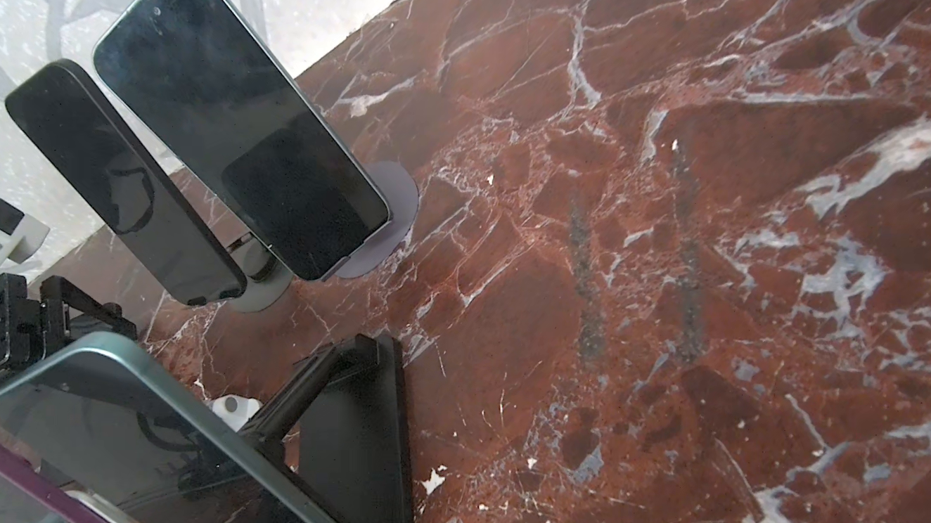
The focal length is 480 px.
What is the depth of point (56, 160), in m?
0.281
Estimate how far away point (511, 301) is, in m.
0.250
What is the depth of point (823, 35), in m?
0.218
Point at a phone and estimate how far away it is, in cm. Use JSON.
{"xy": [185, 61], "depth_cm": 22.6}
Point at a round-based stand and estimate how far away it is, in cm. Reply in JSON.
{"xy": [269, 275], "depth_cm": 36.7}
